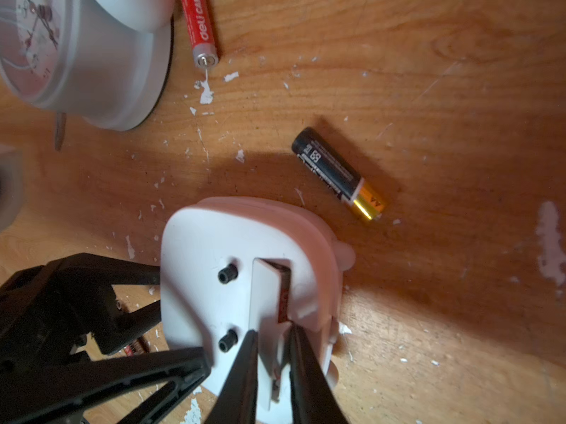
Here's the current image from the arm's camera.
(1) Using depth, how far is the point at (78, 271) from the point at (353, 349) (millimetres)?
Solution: Close to 158 millimetres.
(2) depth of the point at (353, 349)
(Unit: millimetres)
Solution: It's roughly 126 millimetres from the lens.
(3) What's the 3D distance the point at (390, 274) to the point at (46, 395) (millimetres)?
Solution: My estimate is 142 millimetres.
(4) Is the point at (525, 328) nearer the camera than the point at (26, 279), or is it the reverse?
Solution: The point at (525, 328) is the nearer one.
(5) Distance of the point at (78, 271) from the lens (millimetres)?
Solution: That's 133 millimetres.
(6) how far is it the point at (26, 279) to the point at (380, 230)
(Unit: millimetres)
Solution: Roughly 191 millimetres in a straight line.
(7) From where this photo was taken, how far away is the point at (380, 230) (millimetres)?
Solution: I'd estimate 113 millimetres.
